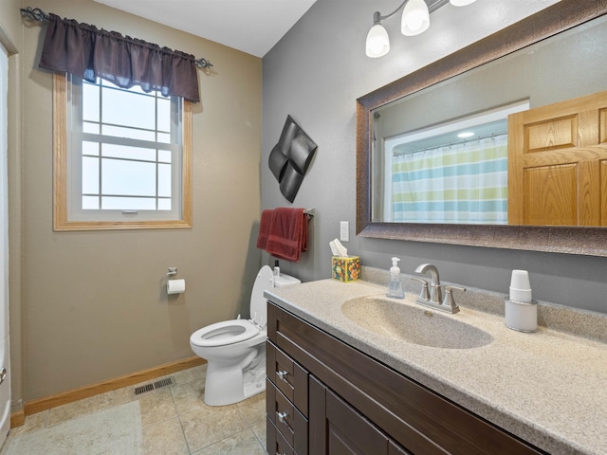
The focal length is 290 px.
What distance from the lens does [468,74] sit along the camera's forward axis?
43.1 inches

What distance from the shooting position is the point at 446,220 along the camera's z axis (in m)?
1.18

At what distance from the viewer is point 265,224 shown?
218 cm

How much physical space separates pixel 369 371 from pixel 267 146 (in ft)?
6.65

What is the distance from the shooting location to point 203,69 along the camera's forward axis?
2.25 m

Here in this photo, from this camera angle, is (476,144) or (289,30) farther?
(289,30)

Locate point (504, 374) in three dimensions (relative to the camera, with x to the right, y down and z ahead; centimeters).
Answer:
(44, 32, 62)

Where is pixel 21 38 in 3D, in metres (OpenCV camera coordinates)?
(-1.63, -1.09, 1.65)

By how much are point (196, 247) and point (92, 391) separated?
1147 mm

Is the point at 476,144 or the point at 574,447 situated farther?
the point at 476,144

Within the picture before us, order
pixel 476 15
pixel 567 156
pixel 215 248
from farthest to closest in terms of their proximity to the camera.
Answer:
1. pixel 215 248
2. pixel 476 15
3. pixel 567 156

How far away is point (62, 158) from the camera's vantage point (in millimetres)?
1793

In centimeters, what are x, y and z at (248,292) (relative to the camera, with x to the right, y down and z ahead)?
(-49, 57, 251)

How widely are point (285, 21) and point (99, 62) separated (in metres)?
1.26

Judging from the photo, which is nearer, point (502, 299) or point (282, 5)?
point (502, 299)

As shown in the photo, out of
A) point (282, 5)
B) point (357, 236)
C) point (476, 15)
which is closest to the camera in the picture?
point (476, 15)

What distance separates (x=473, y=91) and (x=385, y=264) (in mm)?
818

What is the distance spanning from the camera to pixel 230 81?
2367mm

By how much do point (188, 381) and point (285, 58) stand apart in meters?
2.52

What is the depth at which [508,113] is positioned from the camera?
988mm

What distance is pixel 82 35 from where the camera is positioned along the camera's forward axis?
70.5 inches

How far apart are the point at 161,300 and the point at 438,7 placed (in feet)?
7.72

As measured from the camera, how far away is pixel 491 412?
1.74 ft
